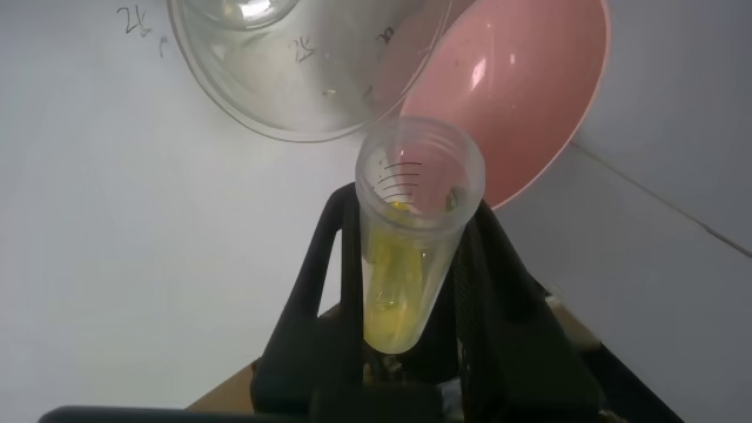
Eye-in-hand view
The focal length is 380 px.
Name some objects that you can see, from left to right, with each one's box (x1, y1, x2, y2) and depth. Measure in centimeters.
- clear glass bowl: [168, 0, 452, 142], 21.6 cm
- pink bowl: [401, 0, 609, 207], 26.4 cm

